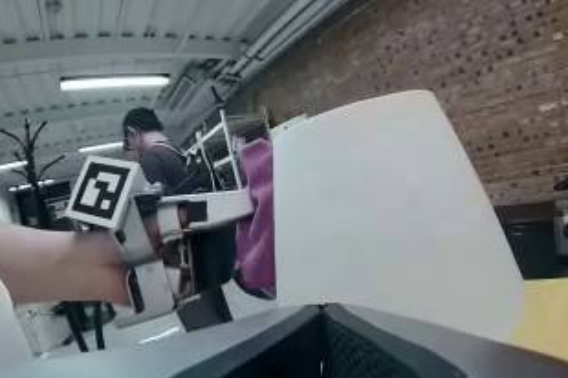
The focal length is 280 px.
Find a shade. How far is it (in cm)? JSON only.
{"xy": [374, 204], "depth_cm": 16.3}
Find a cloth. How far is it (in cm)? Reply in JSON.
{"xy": [255, 219], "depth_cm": 25.1}
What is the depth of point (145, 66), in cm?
309.0
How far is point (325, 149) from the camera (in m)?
0.178
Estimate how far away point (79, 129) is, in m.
3.678
